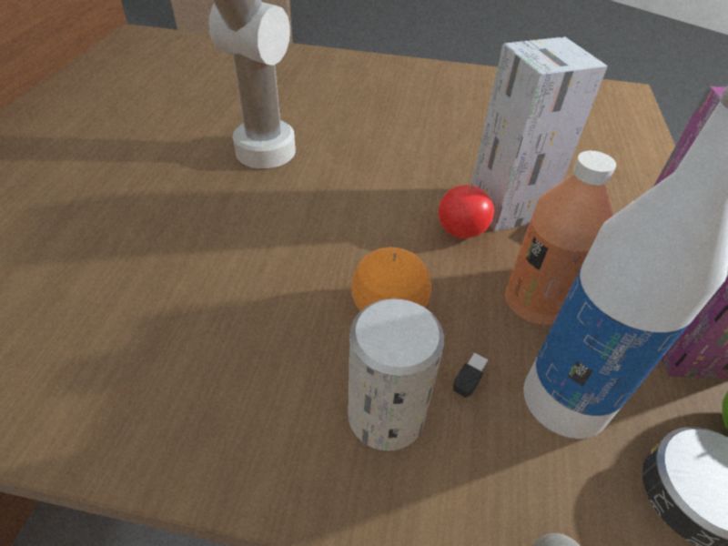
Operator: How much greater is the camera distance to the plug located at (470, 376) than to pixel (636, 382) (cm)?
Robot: Approximately 8.4 centimeters.
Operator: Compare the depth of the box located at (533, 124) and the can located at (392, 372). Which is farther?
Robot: The box.
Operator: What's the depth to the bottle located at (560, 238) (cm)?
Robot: Approximately 43.3 centimeters.
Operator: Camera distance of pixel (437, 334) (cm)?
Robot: Approximately 34.5 centimeters.
